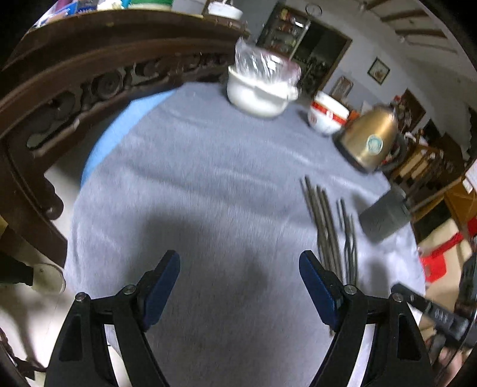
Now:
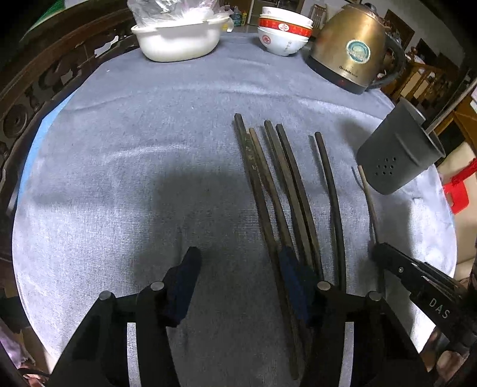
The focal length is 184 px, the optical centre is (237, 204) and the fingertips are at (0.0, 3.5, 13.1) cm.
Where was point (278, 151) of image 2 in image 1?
[324, 206]
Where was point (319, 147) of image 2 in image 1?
[342, 207]
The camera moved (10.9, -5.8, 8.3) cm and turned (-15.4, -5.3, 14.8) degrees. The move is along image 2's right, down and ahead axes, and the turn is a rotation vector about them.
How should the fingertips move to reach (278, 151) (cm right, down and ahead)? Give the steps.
Same point in image 1: (324, 206)
Lens distortion: too large to triangulate
Depth ≈ 16.2 cm
Right of the camera ≈ 3.8 cm
Down from the camera ≈ -4.8 cm
Offset = (right, down, depth) − fingertips = (3.8, -4.8, 16.2) − (0.0, 3.5, 13.1) = (3.8, -8.3, 3.1) cm
Is that point where the fingertips would close? no
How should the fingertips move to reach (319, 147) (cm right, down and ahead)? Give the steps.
Same point in image 1: (342, 207)
Lens distortion: too large to triangulate
Depth ≈ 16.8 cm
Right of the camera ≈ 8.4 cm
Down from the camera ≈ -5.8 cm
Offset = (right, down, depth) − fingertips = (8.4, -5.8, 16.8) − (0.0, 3.5, 13.1) = (8.4, -9.3, 3.7) cm
Is that point where the fingertips would close? no
